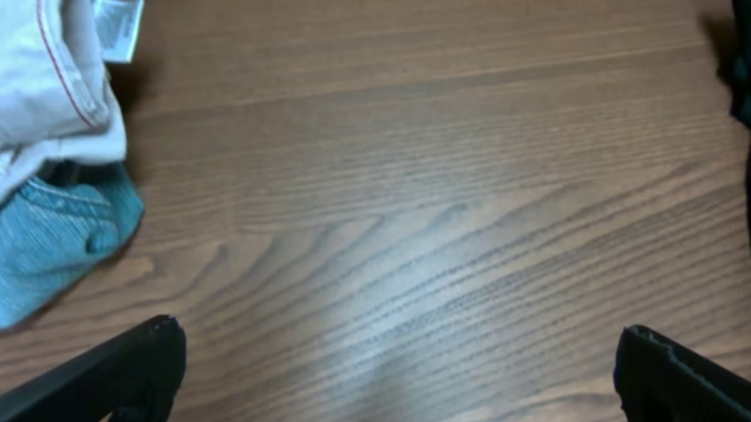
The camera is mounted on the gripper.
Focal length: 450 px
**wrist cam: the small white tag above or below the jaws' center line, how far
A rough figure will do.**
up by 5 cm

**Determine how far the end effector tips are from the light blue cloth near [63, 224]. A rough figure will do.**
18 cm

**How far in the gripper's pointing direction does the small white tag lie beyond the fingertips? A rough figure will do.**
18 cm

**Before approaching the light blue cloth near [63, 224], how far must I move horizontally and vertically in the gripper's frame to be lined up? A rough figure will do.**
left by 15 cm / down by 3 cm

